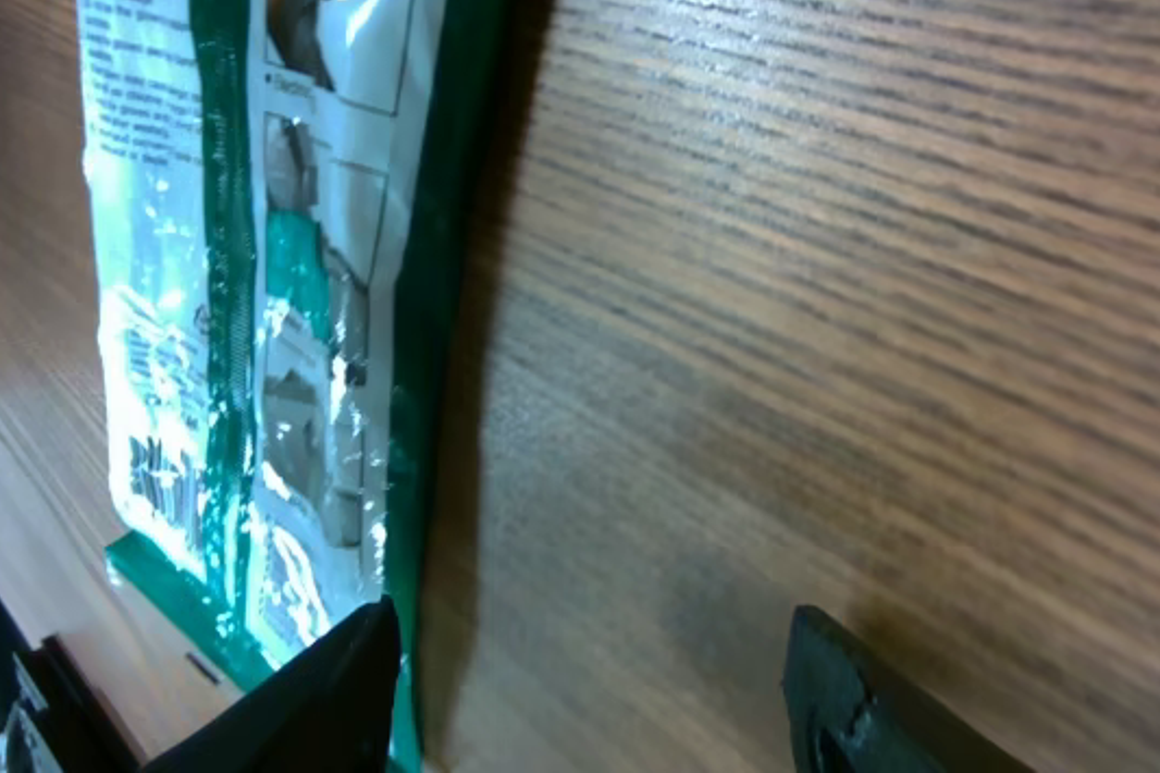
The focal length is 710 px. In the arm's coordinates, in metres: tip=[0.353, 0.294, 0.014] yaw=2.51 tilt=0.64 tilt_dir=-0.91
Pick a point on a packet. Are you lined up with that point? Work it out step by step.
Packet: at (281, 101)
Spot straight below the gripper: (681, 561)
Error right in the picture ≈ -0.084 m
Error up in the picture ≈ 0.075 m
Picture right, in the arm's axes = (cos(yaw), sin(yaw)) = (cos(2.51), sin(2.51)) = (-0.807, 0.590)
Picture up, in the arm's axes = (-sin(yaw), cos(yaw)) = (-0.590, -0.807)
Move = error right × picture right + error up × picture up = -0.084 × (-0.807, 0.590) + 0.075 × (-0.590, -0.807) = (0.024, -0.110) m
Goal = tip + move = (0.353, 0.294) + (0.024, -0.110) = (0.377, 0.184) m
Length of the move = √(0.024² + (-0.110)²) = 0.113 m
Lined up (within 0.02 m)? 0.113 ≥ 0.02, so no
